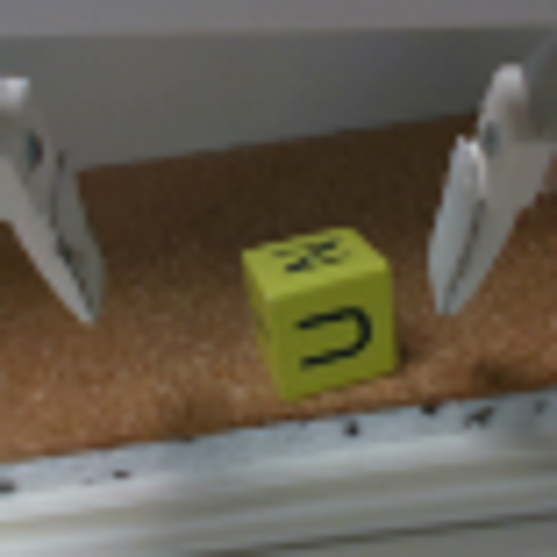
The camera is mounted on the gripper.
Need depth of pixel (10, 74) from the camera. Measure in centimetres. 44.0 centimetres
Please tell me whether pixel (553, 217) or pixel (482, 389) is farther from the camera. Pixel (553, 217)
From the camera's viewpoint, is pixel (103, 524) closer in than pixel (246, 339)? Yes
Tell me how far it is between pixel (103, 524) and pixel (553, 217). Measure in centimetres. 20.8 centimetres
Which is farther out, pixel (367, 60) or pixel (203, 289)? Pixel (367, 60)
